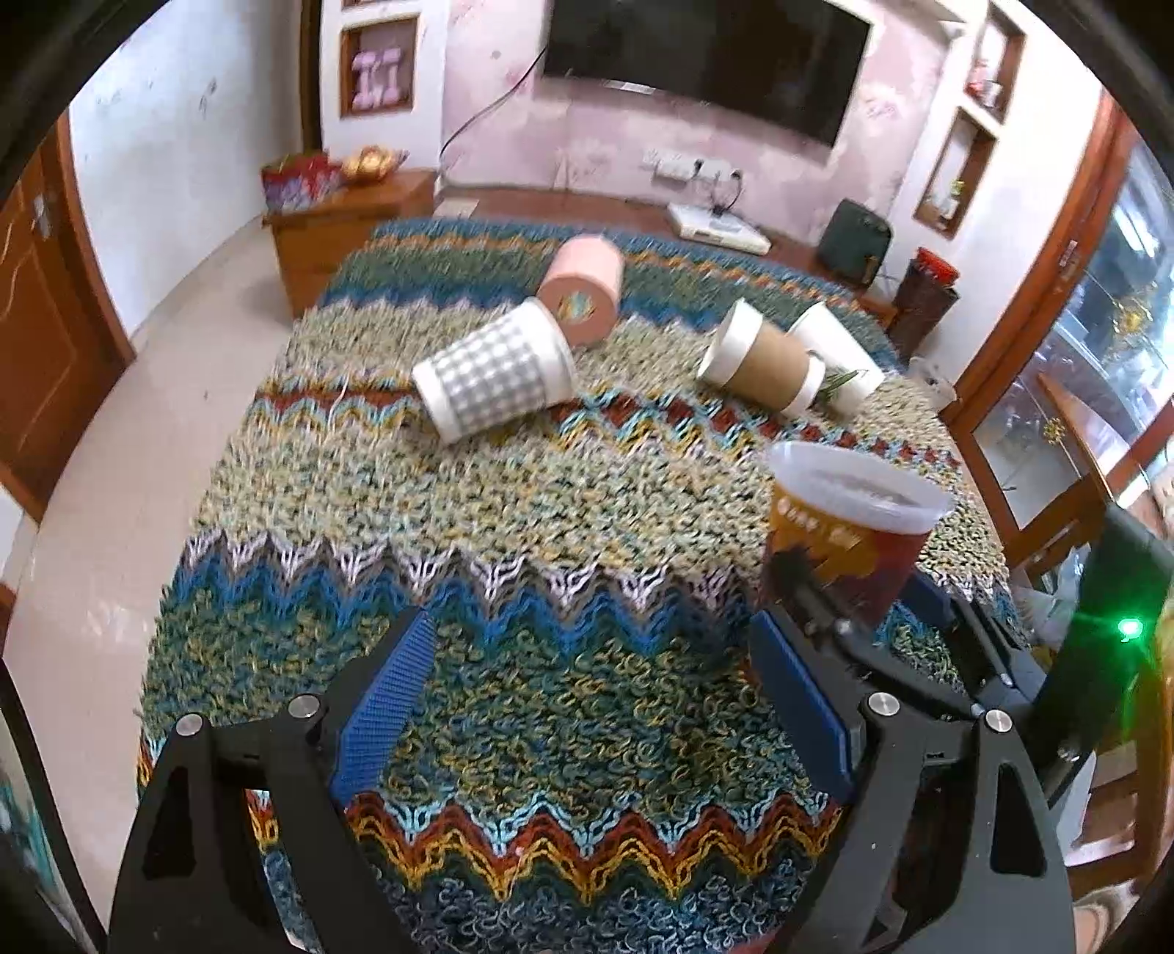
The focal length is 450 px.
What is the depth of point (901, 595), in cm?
17.6
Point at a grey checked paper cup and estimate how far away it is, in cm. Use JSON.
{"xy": [515, 365], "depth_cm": 24.5}
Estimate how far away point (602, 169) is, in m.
1.333
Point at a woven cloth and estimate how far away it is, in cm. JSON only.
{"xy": [593, 780], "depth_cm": 17.6}
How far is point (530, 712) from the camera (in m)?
0.192
